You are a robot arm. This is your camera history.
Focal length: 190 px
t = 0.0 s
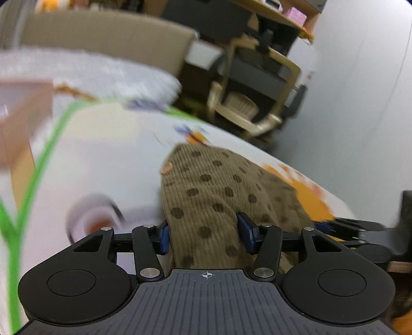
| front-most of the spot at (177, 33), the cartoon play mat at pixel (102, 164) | cartoon play mat at pixel (102, 164) |
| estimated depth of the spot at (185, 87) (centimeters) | 138.6 |
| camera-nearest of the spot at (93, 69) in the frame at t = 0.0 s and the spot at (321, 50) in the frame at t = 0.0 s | spot at (93, 69) in the frame at t = 0.0 s |
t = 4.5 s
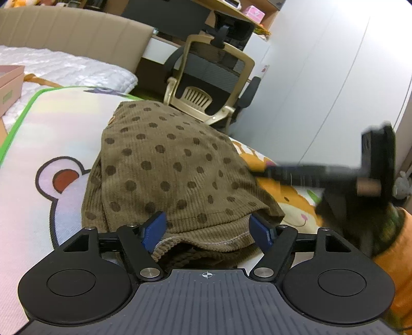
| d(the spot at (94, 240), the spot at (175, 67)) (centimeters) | 134.1 |
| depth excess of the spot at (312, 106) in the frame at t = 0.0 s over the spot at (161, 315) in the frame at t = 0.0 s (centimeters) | 116.3 |
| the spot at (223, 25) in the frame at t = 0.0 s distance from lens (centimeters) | 127.1 |
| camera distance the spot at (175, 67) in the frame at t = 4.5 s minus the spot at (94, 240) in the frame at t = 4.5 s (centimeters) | 110.4 |
